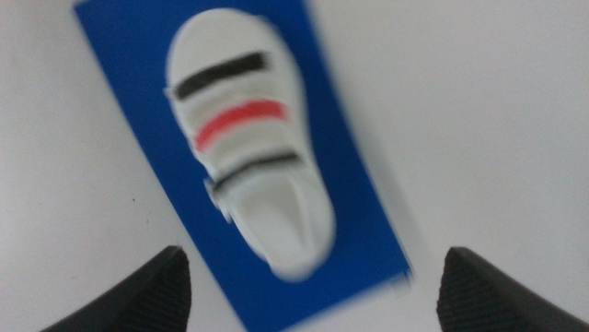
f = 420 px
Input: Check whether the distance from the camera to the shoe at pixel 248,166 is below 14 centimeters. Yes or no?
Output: No.
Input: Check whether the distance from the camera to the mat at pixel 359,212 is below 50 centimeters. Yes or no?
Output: Yes.
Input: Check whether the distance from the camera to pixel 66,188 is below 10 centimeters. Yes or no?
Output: No.
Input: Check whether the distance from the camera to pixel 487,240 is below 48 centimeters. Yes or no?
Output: Yes.
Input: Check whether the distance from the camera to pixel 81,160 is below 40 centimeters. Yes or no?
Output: Yes.
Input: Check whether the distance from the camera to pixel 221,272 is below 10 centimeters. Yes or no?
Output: No.
